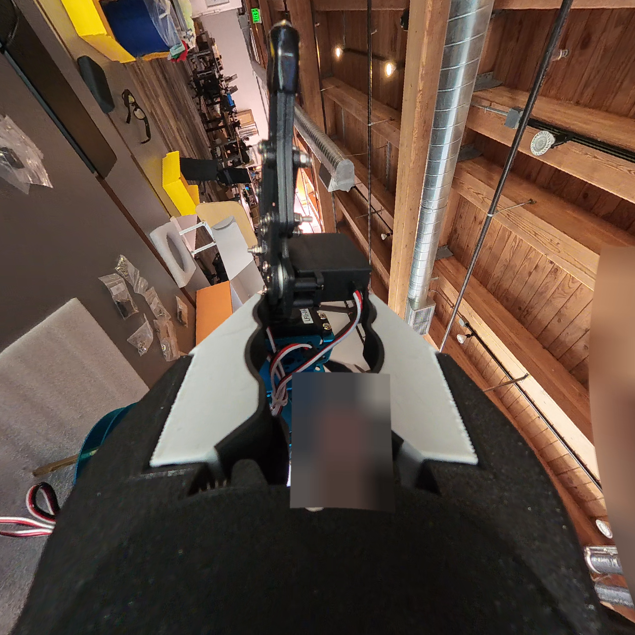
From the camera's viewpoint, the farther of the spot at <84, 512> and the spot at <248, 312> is the spot at <248, 312>.
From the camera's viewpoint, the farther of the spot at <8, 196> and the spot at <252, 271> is the spot at <252, 271>.
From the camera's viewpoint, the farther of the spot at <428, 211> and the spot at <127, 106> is the spot at <428, 211>.
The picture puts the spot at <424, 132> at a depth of 251.7 centimeters.
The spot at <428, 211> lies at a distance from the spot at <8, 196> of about 295.5 centimeters.
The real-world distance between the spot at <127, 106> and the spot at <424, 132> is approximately 240.0 centimeters.
